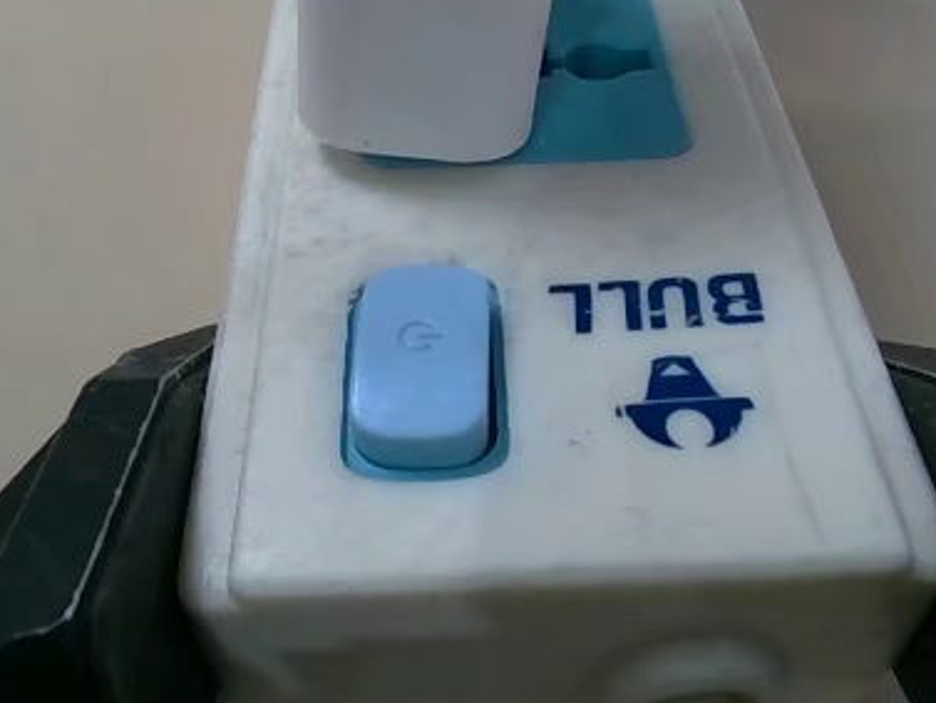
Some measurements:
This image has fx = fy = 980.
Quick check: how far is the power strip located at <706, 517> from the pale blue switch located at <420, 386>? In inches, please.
0.9 in.

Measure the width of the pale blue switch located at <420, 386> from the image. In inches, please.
0.4 in.

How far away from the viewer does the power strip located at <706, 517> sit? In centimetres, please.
6.8 cm.

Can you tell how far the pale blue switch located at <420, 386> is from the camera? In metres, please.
0.073 m.

